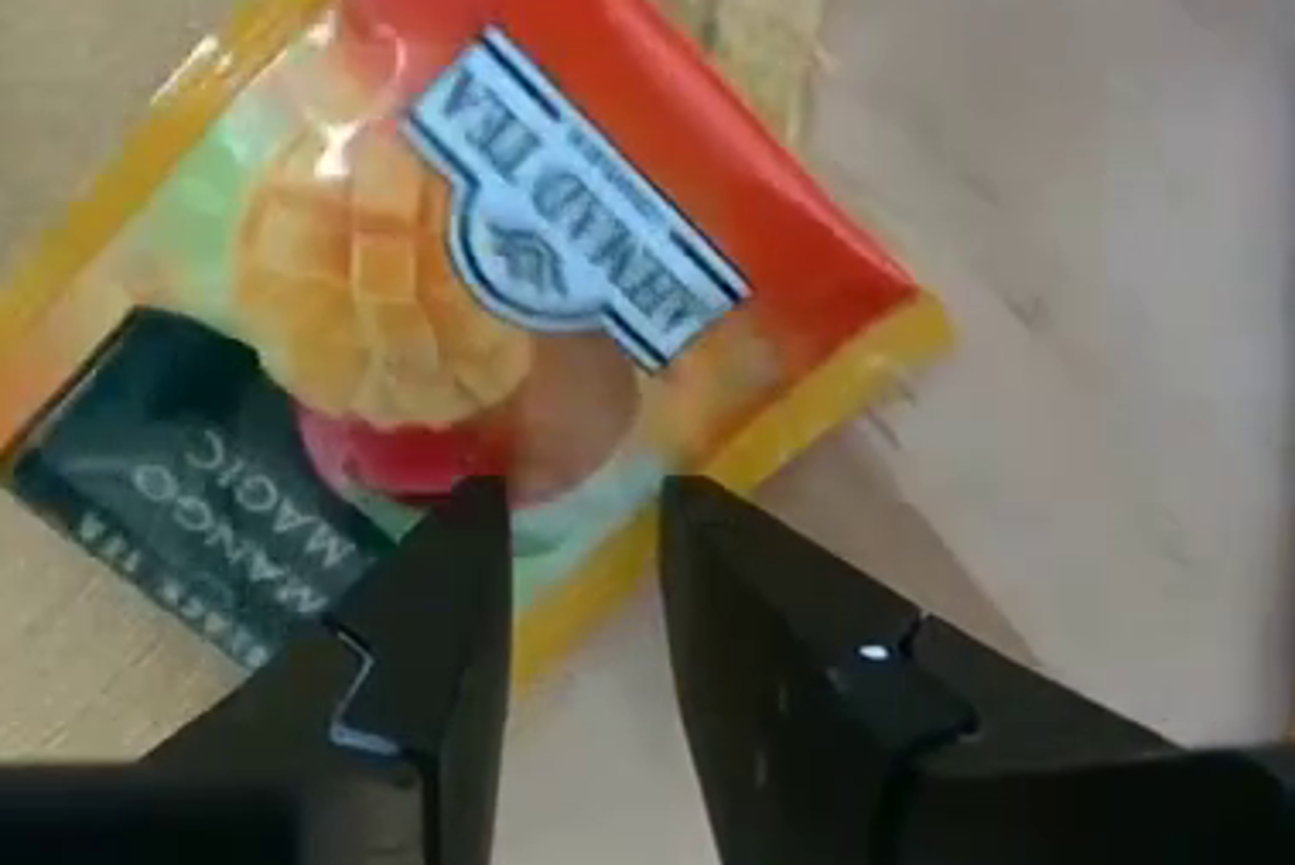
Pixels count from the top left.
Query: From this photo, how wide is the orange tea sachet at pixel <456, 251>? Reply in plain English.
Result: 2.9 inches wide.
